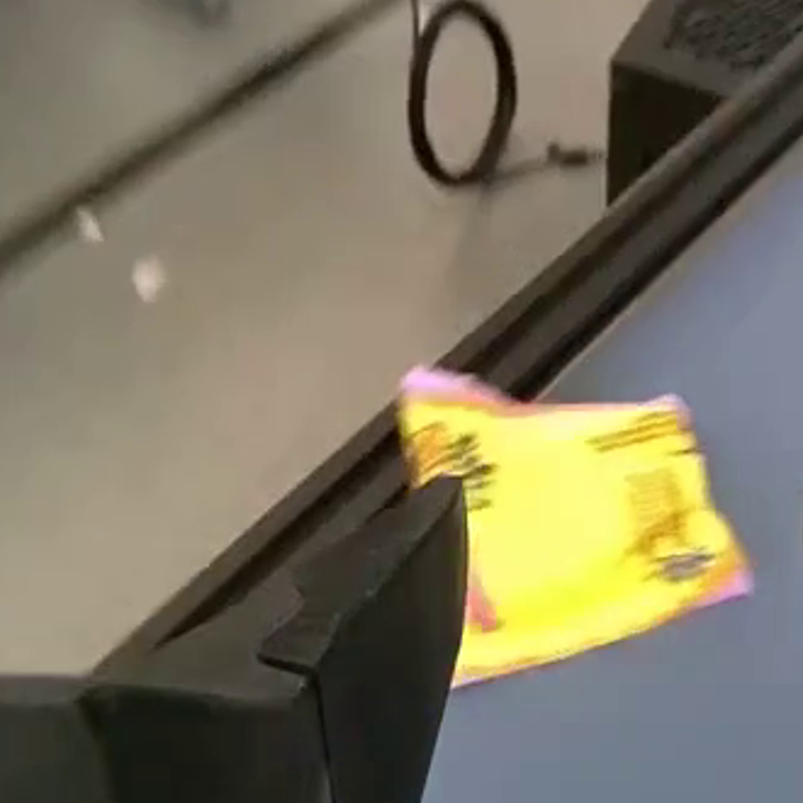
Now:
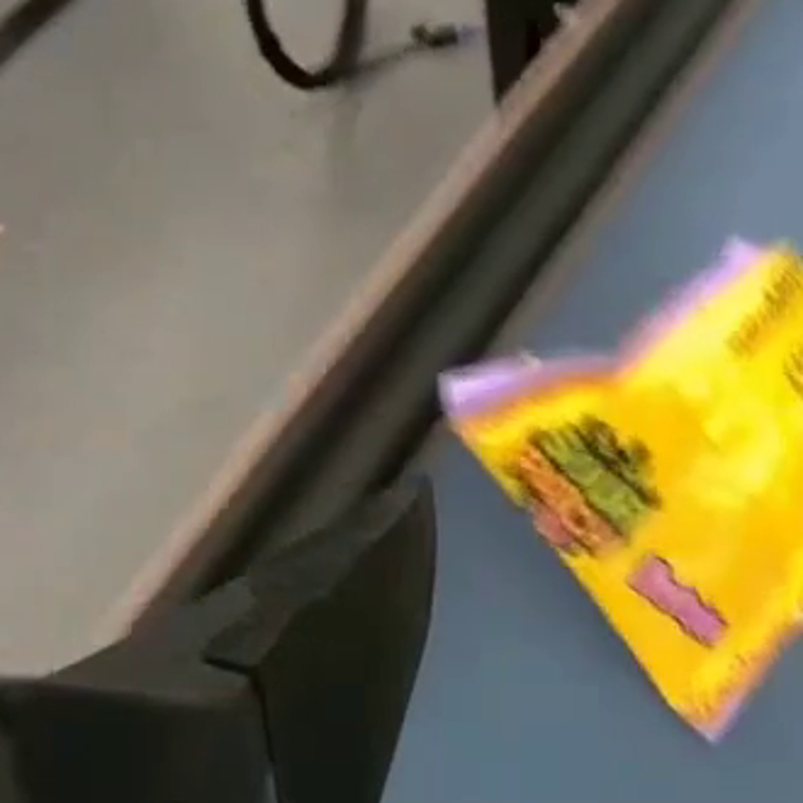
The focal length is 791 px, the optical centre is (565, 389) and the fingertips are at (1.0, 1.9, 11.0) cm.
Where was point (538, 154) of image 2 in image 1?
[572, 279]
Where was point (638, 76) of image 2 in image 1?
[666, 229]
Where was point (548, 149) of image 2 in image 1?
[583, 276]
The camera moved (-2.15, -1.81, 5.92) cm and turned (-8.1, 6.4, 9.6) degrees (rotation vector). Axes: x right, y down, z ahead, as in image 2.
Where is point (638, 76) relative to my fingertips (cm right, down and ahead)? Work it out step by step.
In image 1: (666, 229)
Lens distortion: small
Corrected for the turn = (666, 229) rotated by (8.1, -6.4, -9.6) degrees = (541, 102)
Disparity in x = 541 − 638 = -97 px
Pixels from centre = 541 − 565 = -24 px
Depth = (focal length × move right − pixels from centre × move ahead) / disparity = (791 × (-2.15) − (-24) × 5.92) / (-97) = (-1700.65 − (-142.08)) / (-97) = -1558.57 / (-97) = 16.1 cm
Right of the camera = (x − centre x) × depth / focal length = (638 − 565) × 16.1 / 791 = 1.5 cm
Down from the camera = (y − centre y) × depth / focal length = (76 − 389) × 16.1 / 791 = -6.4 cm
From the fingertips = (right, down, depth) − fingertips = (1.5, -6.4, 16.1) − (1.0, 1.9, 11.0) = (0.5, -8.3, 5.1) cm
Between the fingers? no
